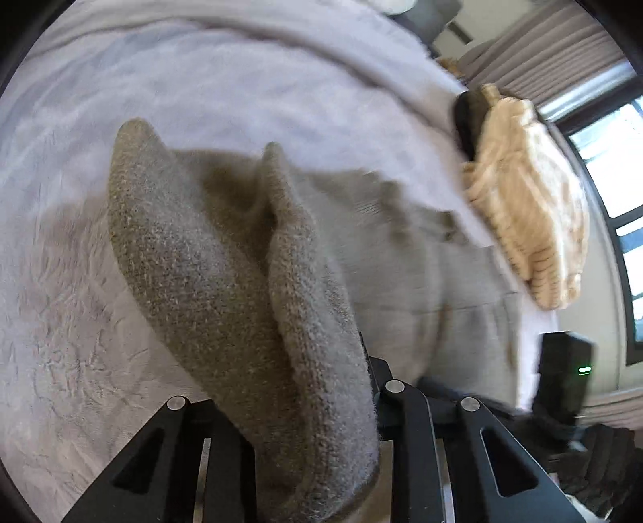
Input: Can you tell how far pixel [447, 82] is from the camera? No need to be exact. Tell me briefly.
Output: Maybe 44 cm.
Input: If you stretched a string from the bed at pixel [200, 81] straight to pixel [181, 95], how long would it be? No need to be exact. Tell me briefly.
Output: 3 cm or so.
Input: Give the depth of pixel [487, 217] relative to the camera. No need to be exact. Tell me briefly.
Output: Roughly 33 cm.
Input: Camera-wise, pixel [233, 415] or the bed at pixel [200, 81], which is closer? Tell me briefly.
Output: Pixel [233, 415] is closer.
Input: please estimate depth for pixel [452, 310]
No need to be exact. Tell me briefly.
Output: It's about 22 cm away.
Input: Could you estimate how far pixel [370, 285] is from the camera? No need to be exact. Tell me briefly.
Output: I'd estimate 18 cm.
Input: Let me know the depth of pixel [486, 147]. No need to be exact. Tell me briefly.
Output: Maybe 32 cm.
